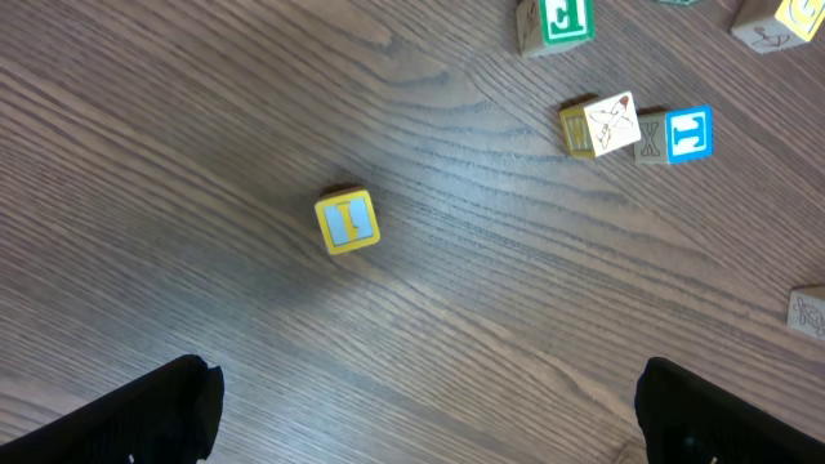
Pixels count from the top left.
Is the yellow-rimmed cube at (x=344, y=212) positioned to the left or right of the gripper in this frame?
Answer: left
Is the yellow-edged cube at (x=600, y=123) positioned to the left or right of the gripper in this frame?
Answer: right
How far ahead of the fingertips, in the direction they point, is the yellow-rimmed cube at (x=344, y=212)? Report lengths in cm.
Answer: 13.6
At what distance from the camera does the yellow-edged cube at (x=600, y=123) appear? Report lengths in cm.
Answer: 23.8
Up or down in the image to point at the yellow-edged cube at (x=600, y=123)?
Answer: up
